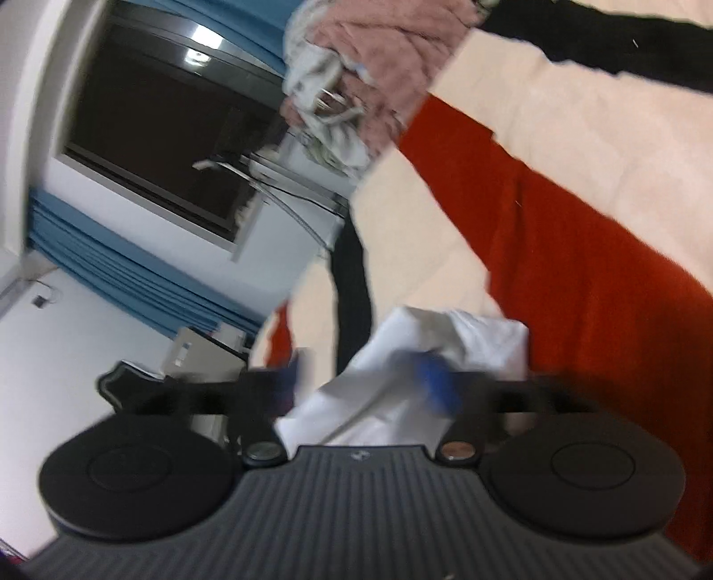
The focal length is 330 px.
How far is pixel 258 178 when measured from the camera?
1300 mm

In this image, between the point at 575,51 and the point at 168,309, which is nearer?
the point at 575,51

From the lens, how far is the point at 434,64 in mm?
735

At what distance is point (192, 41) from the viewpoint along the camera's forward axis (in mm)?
1204

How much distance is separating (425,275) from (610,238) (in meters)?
0.152

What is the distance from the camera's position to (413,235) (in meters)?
0.312

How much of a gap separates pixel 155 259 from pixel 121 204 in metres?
0.404

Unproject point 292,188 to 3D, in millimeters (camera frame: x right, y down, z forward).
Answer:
(-277, -342, 1245)

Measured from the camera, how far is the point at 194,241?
1.691 meters

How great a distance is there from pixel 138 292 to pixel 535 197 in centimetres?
210.6

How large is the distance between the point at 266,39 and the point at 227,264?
47.62 inches

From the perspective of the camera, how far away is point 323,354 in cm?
39.0

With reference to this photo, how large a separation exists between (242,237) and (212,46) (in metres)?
1.055

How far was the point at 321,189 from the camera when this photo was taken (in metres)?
1.364

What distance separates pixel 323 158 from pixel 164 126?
990 mm

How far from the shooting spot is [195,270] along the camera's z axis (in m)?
1.770

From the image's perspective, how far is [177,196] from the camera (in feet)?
5.341

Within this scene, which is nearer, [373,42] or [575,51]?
[575,51]

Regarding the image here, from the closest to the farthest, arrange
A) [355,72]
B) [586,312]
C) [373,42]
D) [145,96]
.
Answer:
[586,312] < [373,42] < [355,72] < [145,96]

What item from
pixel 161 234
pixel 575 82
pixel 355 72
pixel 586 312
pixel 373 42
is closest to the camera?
pixel 586 312

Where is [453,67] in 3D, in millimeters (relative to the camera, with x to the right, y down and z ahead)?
(119, -276, 363)

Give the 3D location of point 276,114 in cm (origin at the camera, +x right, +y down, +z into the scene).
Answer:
(-43.5, -82.0, 149.6)

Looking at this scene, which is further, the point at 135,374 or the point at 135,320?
the point at 135,320
